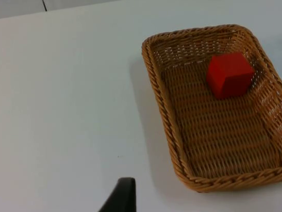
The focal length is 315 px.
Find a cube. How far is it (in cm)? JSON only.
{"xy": [229, 75], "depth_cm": 46.8}
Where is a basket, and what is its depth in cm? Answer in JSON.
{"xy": [158, 90], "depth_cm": 45.7}
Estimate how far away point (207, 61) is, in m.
0.569
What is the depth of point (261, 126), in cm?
46.9
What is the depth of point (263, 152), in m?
0.443
